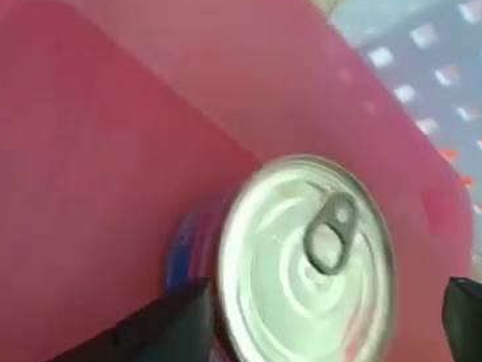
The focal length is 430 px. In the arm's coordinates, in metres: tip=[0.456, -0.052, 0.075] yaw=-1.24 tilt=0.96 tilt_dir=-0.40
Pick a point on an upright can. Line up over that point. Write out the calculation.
Upright can: pixel (303, 297)
Spot straight below the gripper: (272, 298)
Offset right in the picture ≈ 0.012 m
Offset up in the picture ≈ 0.001 m
Picture right, in the arm's axes = (cos(yaw), sin(yaw)) = (cos(-1.24), sin(-1.24)) = (0.325, -0.946)
Picture up, in the arm's axes = (-sin(yaw), cos(yaw)) = (0.946, 0.325)
Move = offset right × picture right + offset up × picture up = 0.012 × (0.325, -0.946) + 0.001 × (0.946, 0.325) = (0.005, -0.011) m
Goal = tip + move = (0.456, -0.052) + (0.005, -0.011) = (0.461, -0.063) m
Distance to move = √(0.005² + (-0.011)²) = 0.012 m
Lined up to begin with (within 0.02 m)? 0.012 < 0.02, so yes
